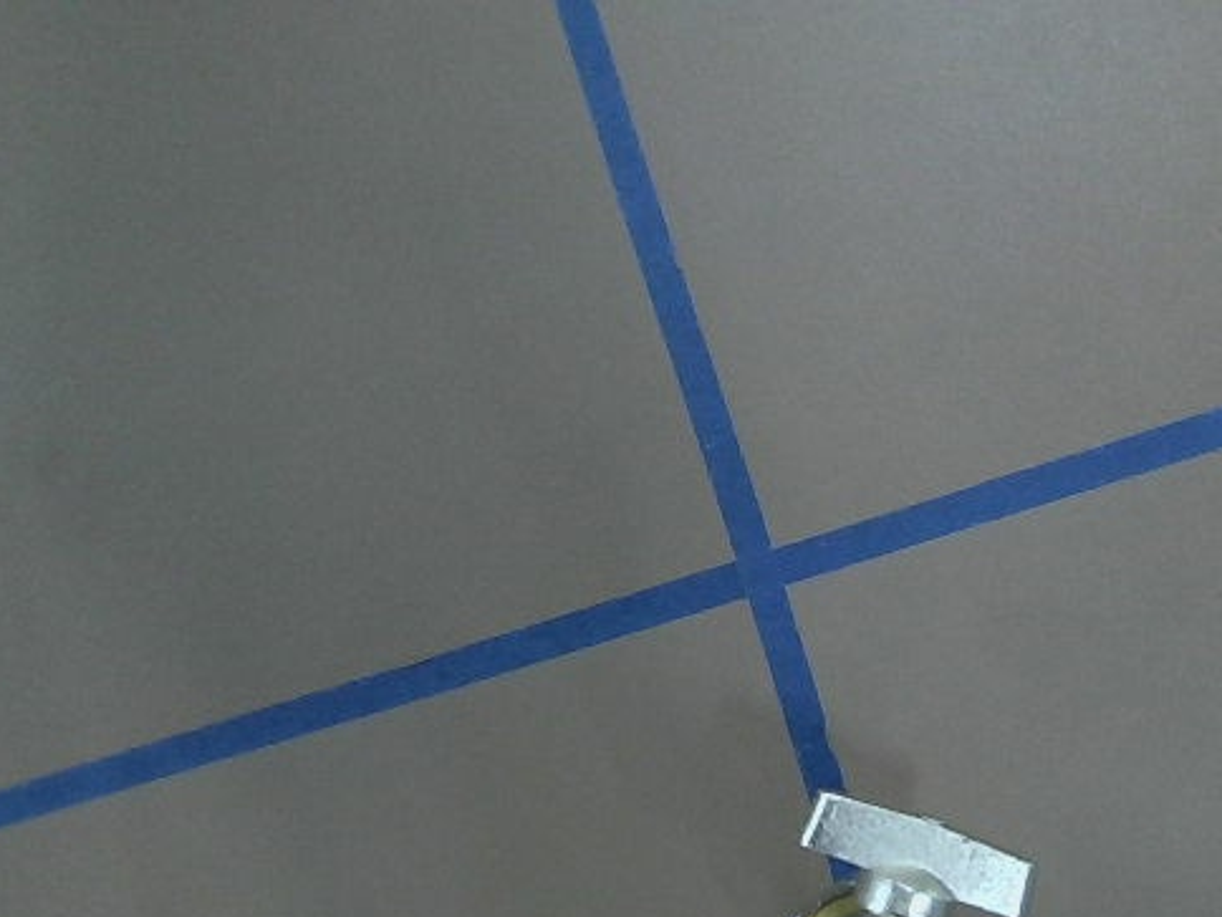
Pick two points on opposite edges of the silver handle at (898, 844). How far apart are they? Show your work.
Actual size ≈ 4.8 cm
Edge pixels: (813, 813), (1026, 892)
Apparent size = √((1026 - 813)² + (892 - 813)²) = 227 px
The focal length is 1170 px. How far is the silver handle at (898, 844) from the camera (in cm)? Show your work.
Distance = focal length × actual size / apparent size = 1170 × 4.8 / 227 = 24.7 cm
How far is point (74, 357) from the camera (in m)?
0.321
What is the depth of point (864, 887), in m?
0.245
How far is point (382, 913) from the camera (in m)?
0.310
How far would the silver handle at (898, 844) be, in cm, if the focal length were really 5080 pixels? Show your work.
Distance = focal length × actual size / apparent size = 5080 × 4.8 / 227 = 107.4 cm
